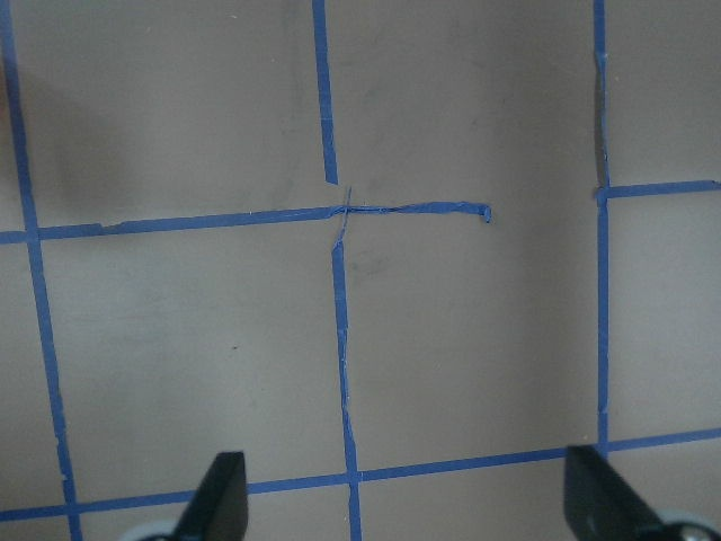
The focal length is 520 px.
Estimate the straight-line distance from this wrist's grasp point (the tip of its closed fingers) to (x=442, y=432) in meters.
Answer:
0.334

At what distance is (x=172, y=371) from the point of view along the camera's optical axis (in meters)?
0.446

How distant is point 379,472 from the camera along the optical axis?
47.6 cm

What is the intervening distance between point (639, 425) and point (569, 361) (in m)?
0.098

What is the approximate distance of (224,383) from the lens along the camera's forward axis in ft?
1.482

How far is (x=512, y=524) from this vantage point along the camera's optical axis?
1.626 feet

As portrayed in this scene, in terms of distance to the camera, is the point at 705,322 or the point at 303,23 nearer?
the point at 303,23

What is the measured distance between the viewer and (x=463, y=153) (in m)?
0.447

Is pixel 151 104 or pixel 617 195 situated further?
pixel 617 195

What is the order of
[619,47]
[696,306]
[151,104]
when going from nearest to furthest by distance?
[151,104]
[619,47]
[696,306]

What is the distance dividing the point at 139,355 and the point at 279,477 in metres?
0.163

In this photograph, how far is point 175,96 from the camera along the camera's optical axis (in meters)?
0.418

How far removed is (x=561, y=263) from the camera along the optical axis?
468 millimetres

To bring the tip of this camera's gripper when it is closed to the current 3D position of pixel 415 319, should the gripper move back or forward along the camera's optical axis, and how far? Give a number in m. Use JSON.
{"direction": "forward", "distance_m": 0.301}

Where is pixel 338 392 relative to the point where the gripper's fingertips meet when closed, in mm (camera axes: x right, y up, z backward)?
(-33, -48, -302)

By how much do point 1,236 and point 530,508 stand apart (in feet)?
1.709

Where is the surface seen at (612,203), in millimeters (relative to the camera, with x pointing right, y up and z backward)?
(223, 62, -465)

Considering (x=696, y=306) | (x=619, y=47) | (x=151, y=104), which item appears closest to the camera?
(x=151, y=104)

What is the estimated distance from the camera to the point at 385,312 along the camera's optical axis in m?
0.458

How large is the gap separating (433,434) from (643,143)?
320 mm

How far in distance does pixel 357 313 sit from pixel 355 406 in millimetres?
84

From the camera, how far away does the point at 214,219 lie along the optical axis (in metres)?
0.434

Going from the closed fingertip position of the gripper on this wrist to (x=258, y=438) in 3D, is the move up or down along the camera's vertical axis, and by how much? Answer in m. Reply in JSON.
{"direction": "down", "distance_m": 0.089}

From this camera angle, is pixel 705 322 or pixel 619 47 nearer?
pixel 619 47

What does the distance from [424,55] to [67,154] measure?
30.0 centimetres

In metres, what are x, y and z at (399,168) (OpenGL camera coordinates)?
(0.032, 0.088, -0.443)

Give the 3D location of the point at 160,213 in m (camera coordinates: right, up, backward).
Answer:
(-0.165, 0.048, -0.429)
